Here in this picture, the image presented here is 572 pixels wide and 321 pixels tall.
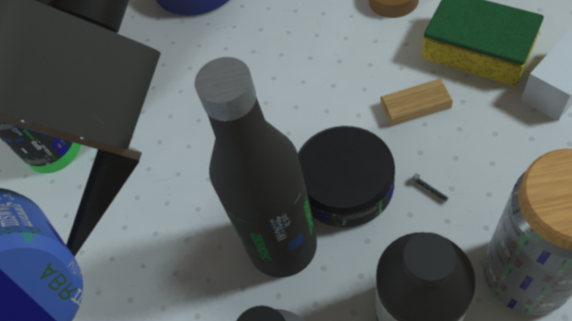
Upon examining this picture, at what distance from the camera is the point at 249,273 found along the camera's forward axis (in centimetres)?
49.8

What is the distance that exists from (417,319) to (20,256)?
0.234m

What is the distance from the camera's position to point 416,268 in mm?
352

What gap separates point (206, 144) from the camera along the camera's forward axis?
56.7 cm

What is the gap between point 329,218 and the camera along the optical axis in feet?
1.614

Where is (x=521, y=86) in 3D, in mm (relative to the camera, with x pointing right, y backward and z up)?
(218, -553, 69)

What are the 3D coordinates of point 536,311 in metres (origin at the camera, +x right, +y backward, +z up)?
(0.183, -0.441, -0.111)

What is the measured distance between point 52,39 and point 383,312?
273 mm

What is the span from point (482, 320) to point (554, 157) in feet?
0.517

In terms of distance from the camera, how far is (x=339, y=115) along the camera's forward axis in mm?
563

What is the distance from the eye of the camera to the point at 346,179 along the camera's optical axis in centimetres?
49.0

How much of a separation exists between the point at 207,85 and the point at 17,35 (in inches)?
4.20

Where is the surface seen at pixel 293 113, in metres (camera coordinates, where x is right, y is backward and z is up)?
(0.007, -0.572, 0.046)

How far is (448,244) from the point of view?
35.6 centimetres

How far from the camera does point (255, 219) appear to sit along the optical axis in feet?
1.279

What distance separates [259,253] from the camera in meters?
0.449

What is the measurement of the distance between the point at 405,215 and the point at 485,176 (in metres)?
0.078
